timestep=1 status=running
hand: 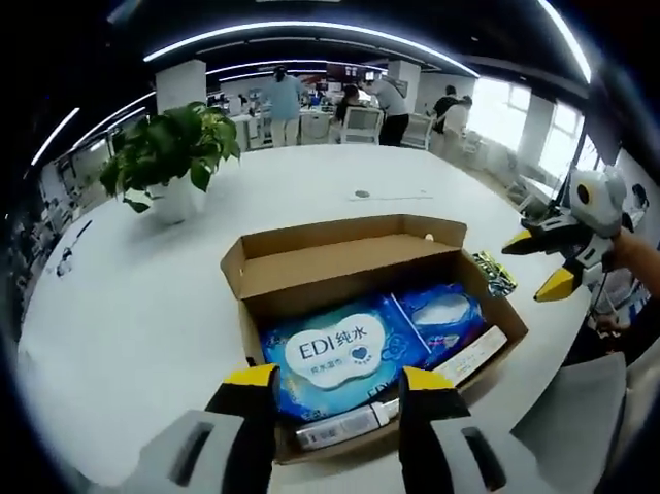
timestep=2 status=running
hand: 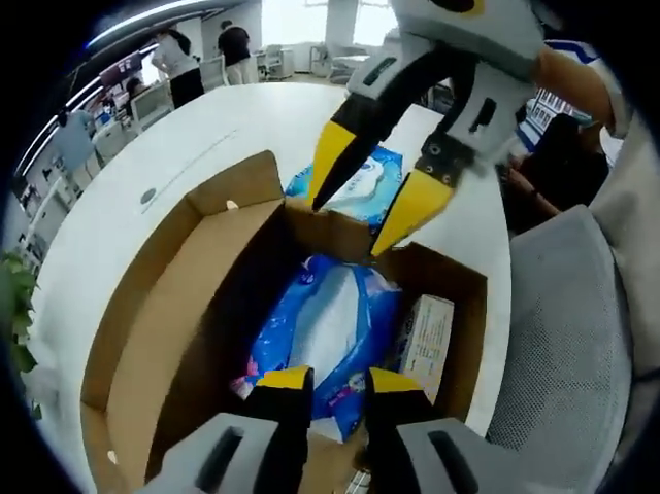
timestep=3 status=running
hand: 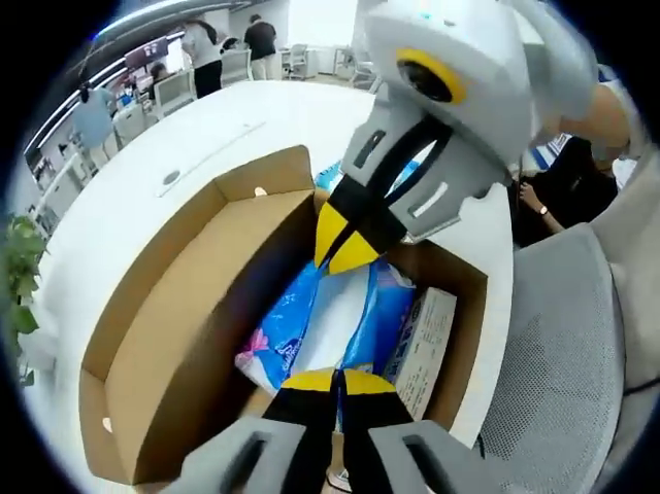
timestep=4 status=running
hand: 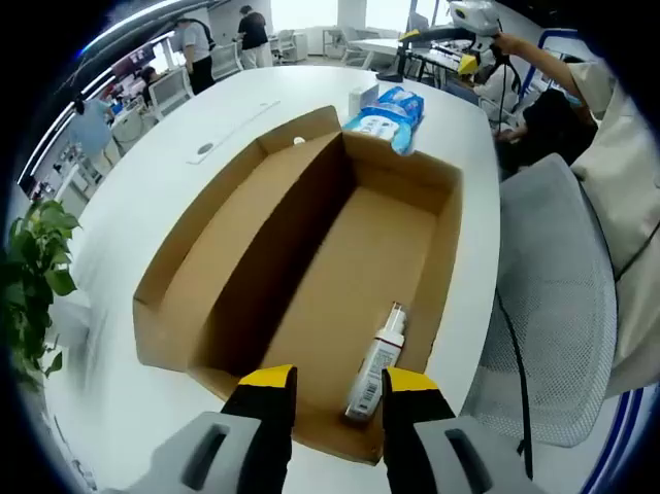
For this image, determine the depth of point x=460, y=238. 27.0 cm.
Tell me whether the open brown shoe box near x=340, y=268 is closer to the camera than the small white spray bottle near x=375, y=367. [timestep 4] No.
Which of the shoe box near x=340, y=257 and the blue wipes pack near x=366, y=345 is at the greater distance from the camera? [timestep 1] The shoe box.
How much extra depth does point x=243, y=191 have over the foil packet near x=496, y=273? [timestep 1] 16.7 cm.
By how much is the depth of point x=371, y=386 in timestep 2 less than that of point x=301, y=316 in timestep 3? 5.1 cm.
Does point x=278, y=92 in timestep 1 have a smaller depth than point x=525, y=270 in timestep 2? No.
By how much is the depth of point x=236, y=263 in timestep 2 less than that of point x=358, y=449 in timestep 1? 5.3 cm.
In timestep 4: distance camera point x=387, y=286 23.9 cm.
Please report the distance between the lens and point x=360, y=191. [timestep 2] 22.0 cm.
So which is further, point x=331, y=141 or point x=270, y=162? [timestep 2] Point x=270, y=162.
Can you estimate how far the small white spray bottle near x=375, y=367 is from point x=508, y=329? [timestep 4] 20.3 cm.
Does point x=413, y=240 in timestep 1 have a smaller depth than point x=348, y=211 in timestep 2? No.
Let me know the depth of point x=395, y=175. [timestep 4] 25.3 cm.
